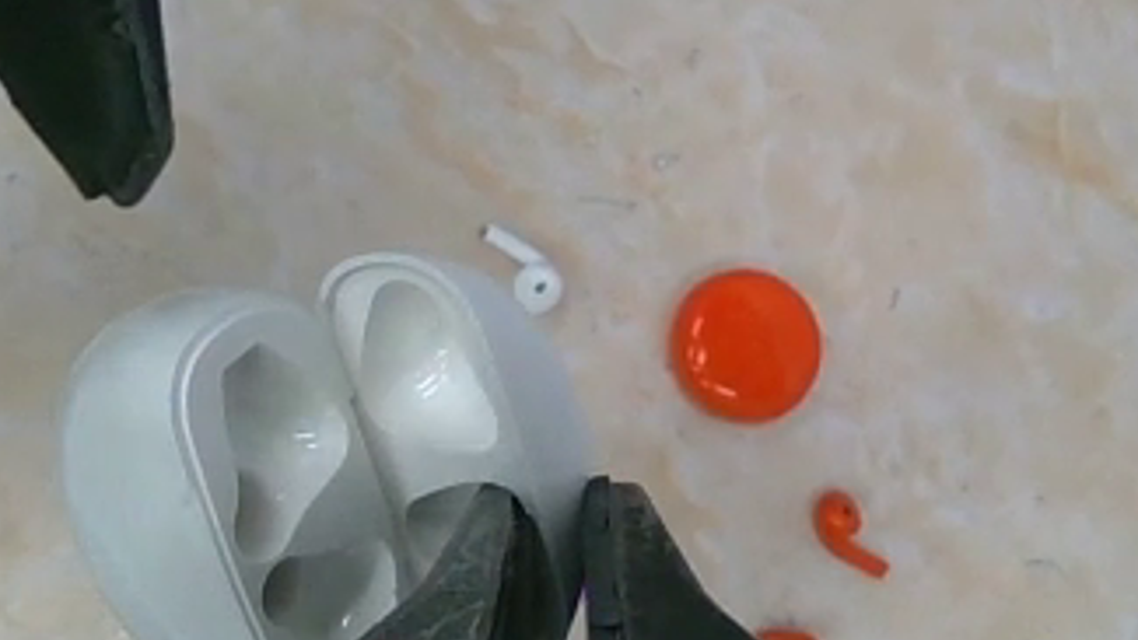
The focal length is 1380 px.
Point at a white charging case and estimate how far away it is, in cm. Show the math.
Position in the image: (278, 459)
Opposite edges: (89, 555), (566, 371)
Apparent span = √((566 - 89)² + (555 - 371)²) = 511 px
Actual span ≈ 5.2 cm
Distance = focal length · actual span / apparent span = 1380 · 5.2 / 511 = 14.0 cm
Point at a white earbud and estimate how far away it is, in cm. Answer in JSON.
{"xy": [551, 278], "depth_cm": 43.1}
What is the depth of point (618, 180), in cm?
44.7
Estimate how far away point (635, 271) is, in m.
0.442
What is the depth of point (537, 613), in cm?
10.3
